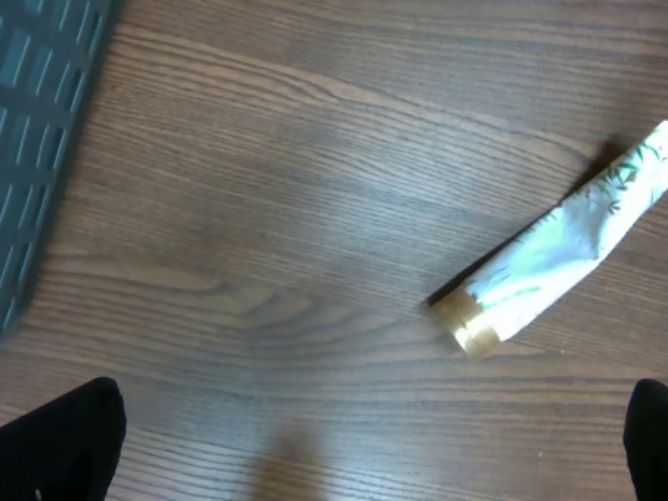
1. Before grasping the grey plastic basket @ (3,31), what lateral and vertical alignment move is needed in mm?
Left by 154 millimeters, up by 62 millimeters
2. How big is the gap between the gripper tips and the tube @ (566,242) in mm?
288 millimeters
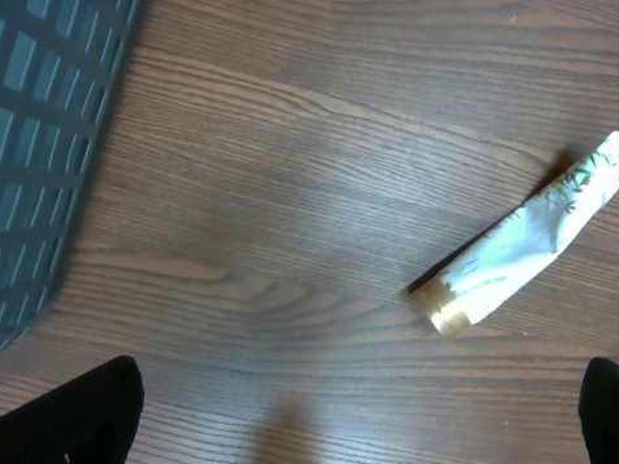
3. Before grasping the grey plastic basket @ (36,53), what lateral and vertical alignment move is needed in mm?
Left by 154 millimeters, up by 62 millimeters
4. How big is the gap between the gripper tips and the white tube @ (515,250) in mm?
277 millimeters
